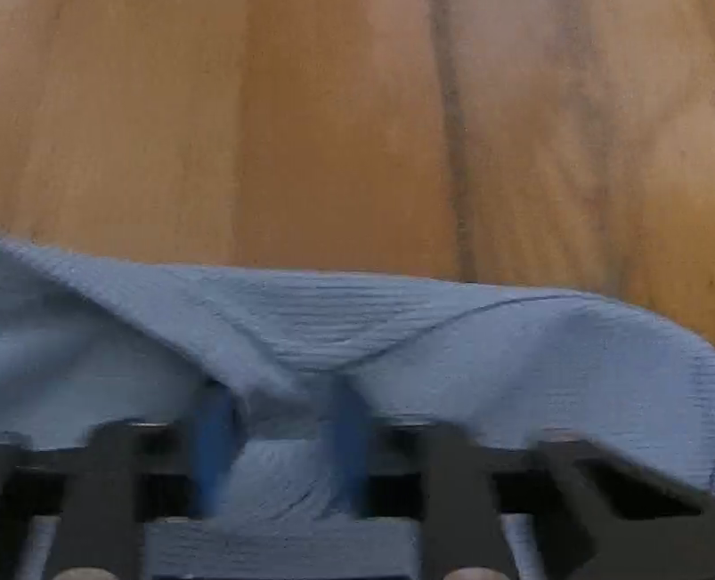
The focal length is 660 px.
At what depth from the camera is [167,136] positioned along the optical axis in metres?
0.156

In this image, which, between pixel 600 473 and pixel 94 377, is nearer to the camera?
pixel 600 473

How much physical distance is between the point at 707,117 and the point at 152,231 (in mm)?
172

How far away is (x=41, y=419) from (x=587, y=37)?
0.608ft

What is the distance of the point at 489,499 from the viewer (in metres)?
0.077

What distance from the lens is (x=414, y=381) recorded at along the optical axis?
0.131 metres

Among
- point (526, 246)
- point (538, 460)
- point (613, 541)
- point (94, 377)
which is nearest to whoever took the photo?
point (613, 541)

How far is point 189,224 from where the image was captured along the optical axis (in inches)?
5.88

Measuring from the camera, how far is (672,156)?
181mm

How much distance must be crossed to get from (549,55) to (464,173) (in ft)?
0.176

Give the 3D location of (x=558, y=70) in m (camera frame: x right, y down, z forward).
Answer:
(0.061, -0.063, 0.184)

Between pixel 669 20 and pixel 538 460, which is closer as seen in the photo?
pixel 538 460

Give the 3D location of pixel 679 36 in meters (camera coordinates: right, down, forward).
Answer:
(0.115, -0.085, 0.200)

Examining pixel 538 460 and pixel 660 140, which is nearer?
pixel 538 460

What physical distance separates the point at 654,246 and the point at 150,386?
5.21 inches

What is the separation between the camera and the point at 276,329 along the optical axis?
5.03 inches

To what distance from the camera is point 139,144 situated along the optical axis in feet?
0.505

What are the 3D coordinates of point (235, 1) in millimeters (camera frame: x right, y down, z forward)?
(-33, -82, 173)

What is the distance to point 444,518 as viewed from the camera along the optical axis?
73 mm

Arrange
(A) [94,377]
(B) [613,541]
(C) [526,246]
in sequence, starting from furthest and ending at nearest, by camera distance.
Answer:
(C) [526,246] > (A) [94,377] > (B) [613,541]

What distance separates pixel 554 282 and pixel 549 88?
60 mm

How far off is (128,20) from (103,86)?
0.077 ft

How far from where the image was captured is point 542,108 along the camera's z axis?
0.178 meters
